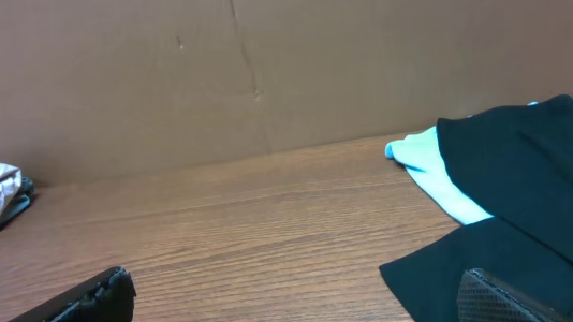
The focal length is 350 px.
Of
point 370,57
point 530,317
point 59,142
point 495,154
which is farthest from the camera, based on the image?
point 59,142

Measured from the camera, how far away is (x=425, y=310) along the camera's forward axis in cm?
28.2

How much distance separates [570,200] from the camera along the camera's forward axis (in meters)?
0.316

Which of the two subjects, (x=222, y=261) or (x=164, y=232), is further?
(x=164, y=232)

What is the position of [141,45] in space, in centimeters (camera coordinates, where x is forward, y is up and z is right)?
(57.1, 18.9, -23.7)

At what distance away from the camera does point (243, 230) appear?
1.478 feet

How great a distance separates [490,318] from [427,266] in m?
0.258

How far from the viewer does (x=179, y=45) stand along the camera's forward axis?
566mm

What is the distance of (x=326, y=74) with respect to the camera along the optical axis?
0.570 m

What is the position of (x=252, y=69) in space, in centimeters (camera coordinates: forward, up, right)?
(57.6, 15.1, -5.5)

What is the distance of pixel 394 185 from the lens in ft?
1.524

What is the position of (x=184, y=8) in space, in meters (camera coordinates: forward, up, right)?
(0.535, 0.235, -0.157)

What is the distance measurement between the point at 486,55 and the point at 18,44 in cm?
76.6

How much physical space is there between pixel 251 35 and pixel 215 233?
1.010 ft

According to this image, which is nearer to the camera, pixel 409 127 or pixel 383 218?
pixel 383 218

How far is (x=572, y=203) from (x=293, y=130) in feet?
1.356

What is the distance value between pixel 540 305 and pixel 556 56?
2.039 feet

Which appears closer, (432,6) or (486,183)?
(486,183)

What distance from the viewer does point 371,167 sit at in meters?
0.520

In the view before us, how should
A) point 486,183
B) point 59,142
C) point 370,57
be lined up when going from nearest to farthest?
point 486,183 → point 370,57 → point 59,142

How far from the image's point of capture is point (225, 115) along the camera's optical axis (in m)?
0.622

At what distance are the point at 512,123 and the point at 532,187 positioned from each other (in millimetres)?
155

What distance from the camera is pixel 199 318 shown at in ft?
1.098
